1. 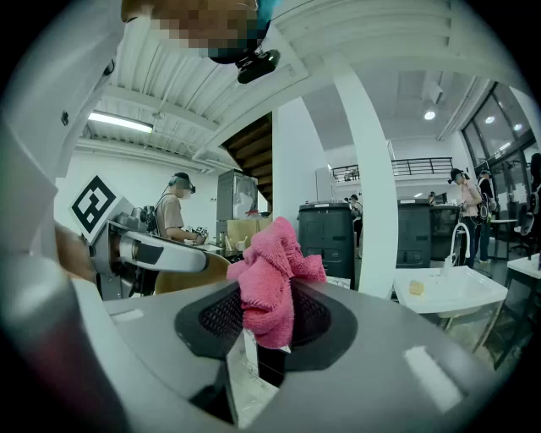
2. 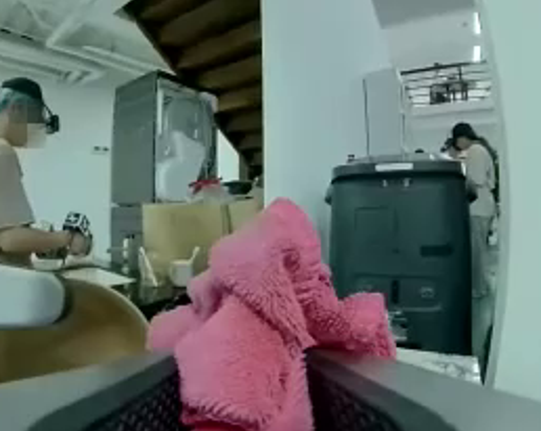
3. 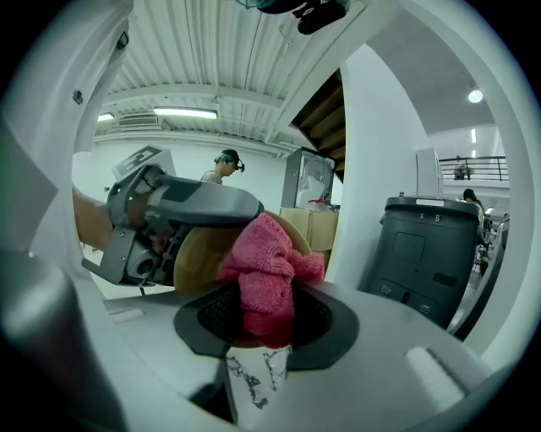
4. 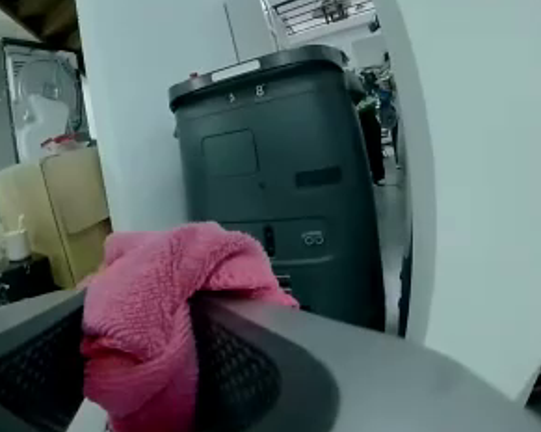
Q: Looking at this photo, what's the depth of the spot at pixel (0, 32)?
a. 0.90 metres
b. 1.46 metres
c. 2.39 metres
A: b
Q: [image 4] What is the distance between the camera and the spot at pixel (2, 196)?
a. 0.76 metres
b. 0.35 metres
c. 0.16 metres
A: a
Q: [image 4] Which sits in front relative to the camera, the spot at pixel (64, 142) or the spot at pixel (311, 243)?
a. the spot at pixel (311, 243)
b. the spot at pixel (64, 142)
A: a
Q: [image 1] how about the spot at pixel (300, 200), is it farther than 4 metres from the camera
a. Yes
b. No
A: b
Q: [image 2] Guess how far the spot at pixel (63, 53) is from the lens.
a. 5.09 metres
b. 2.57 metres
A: b
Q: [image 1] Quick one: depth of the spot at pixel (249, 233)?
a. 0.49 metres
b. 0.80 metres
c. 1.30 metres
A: c
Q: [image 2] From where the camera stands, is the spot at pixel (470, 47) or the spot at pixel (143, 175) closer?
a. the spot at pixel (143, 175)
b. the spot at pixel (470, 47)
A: a
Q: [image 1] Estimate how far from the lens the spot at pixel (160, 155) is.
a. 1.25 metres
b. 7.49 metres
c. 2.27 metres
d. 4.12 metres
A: c
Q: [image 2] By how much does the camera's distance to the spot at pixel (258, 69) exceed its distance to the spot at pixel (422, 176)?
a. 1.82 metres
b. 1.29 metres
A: b
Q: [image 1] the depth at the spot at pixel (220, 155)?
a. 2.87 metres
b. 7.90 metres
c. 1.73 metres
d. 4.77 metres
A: a
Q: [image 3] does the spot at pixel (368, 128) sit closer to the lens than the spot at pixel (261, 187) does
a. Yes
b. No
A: a
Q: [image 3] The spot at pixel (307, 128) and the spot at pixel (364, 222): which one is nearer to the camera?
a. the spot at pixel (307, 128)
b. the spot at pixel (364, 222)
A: b
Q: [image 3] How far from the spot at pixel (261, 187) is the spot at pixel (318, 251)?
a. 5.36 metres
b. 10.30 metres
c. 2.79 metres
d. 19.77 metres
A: c
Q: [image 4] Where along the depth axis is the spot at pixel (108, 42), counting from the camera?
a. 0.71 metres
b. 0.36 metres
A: a
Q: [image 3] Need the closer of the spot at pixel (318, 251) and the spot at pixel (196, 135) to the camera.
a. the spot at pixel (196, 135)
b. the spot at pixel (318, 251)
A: b
